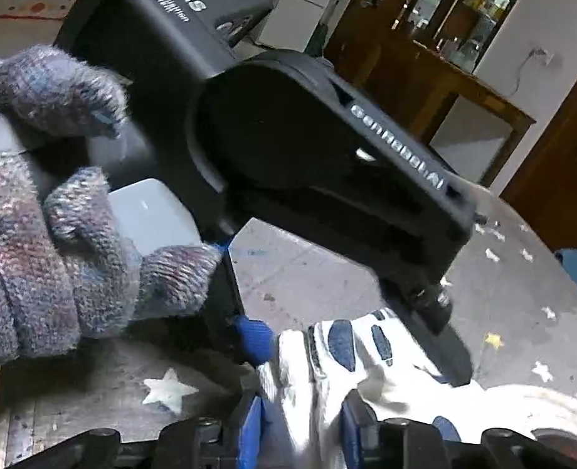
Does the surface at (479, 311) lie farther from the camera than the desk located at (518, 292)?
No.

The surface at (89, 9): less than 24 cm from camera?
Yes.

Any idea how far the desk located at (518, 292) is from the surface at (481, 44)?
312.8 cm.

How far away from the viewer does the surface at (481, 44) sit?
301.7 cm.

Please compute the straight-line distance between the surface at (153, 238) and the surface at (49, 108).
5.1 cm.

